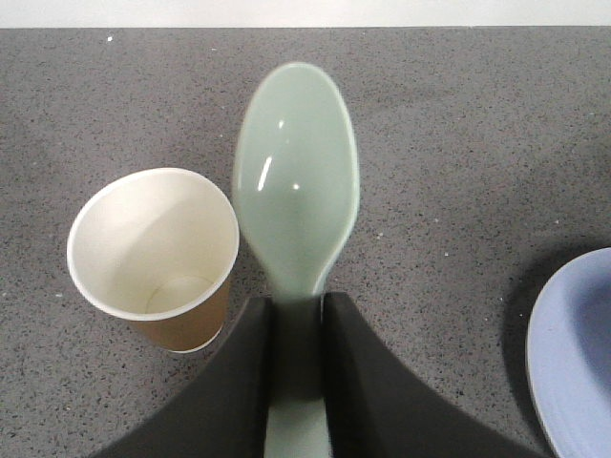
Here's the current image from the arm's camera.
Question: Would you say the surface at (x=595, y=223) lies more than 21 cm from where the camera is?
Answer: yes

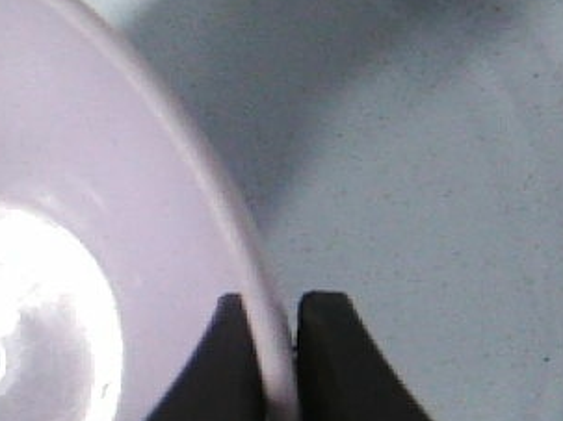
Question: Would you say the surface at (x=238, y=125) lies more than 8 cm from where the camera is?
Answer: yes

